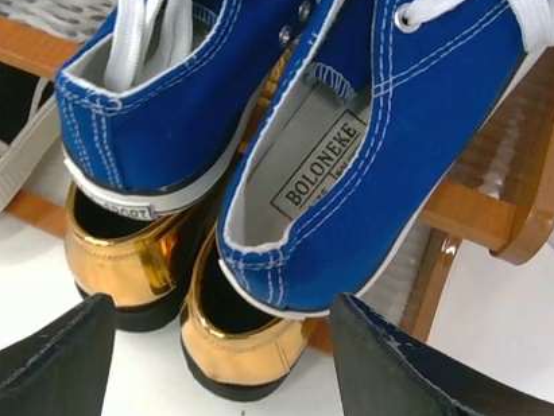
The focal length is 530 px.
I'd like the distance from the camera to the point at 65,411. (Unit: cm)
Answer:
9
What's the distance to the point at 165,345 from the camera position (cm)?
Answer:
35
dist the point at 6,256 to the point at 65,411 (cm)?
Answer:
31
